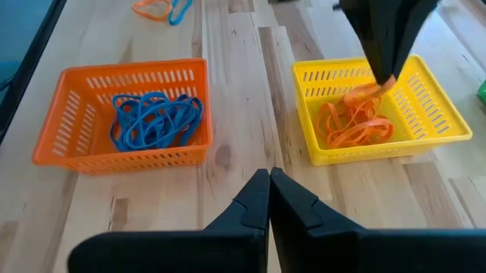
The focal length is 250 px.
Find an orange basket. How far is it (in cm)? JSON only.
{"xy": [74, 147], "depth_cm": 24.8}
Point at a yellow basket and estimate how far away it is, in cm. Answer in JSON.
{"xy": [419, 109], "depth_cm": 27.6}
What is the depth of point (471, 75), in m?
0.344
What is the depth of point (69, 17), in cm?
38.9
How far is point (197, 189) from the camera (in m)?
0.255
